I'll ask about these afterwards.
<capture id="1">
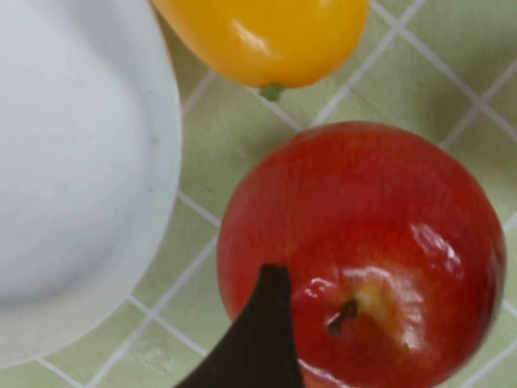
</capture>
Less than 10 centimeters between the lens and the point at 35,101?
No
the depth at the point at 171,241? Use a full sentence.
The range from the camera to the point at 171,241 is 19.1 centimeters.
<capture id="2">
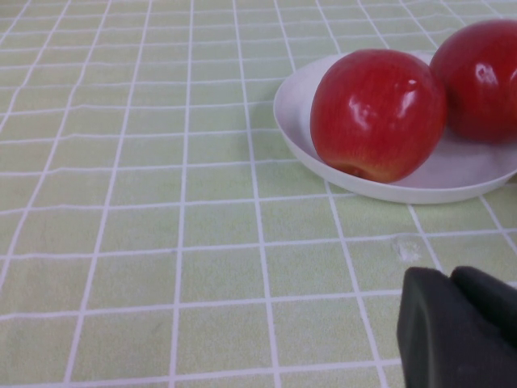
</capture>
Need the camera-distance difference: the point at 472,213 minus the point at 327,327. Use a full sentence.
The additional distance from the camera to the point at 472,213, beyond the point at 327,327, is 5.8 centimeters.
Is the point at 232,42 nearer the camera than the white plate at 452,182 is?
No
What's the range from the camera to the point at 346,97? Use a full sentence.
Looking through the camera, the point at 346,97 is about 28.2 centimeters away.
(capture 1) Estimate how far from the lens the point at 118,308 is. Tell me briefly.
The depth of the point at 118,308 is 20.0 centimeters.
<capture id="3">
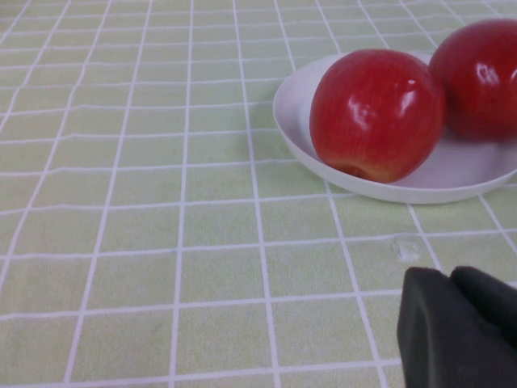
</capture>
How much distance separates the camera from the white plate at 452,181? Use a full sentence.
The camera sees the white plate at 452,181 at a depth of 32.3 centimeters.
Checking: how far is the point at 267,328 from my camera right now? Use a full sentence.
The distance from the camera to the point at 267,328 is 24.6 centimeters.
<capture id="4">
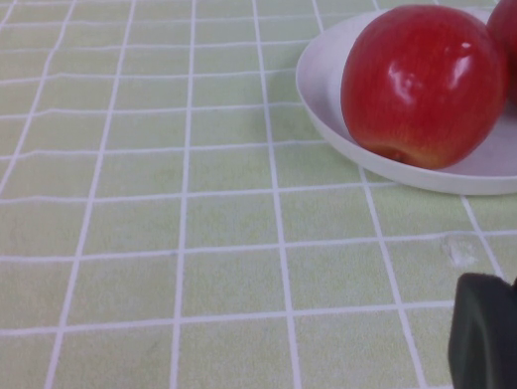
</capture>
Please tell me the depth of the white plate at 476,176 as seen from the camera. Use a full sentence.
From the look of it, the white plate at 476,176 is 29.1 centimeters from the camera.
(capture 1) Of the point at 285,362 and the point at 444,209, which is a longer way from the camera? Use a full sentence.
Between the point at 285,362 and the point at 444,209, the one lying at greater depth is the point at 444,209.
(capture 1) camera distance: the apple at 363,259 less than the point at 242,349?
No
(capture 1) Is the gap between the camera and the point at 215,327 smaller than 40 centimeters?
Yes
